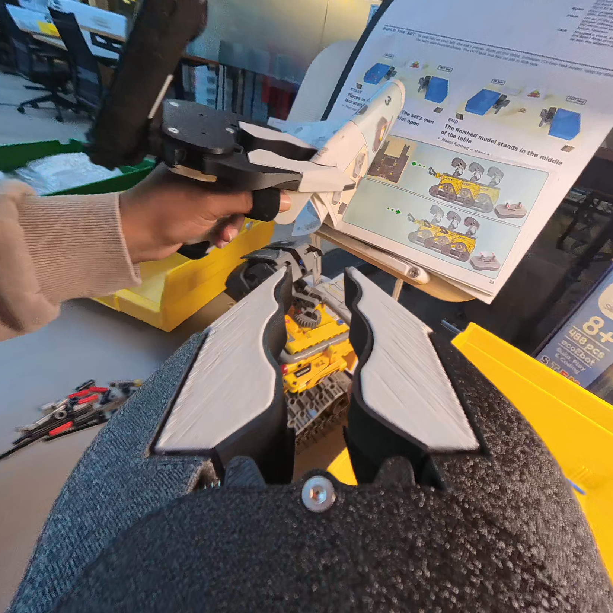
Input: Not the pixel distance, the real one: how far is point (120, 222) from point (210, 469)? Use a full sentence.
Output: The distance from point (120, 222) to point (210, 469) is 0.223 m.
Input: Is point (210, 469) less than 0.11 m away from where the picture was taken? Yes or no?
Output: yes
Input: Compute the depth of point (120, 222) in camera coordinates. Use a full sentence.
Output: The distance between the lens and point (120, 222) is 0.227 m.
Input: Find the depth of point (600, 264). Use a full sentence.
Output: The distance between the camera and point (600, 264) comes out to 1.479 m.
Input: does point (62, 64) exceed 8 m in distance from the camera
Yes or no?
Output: no
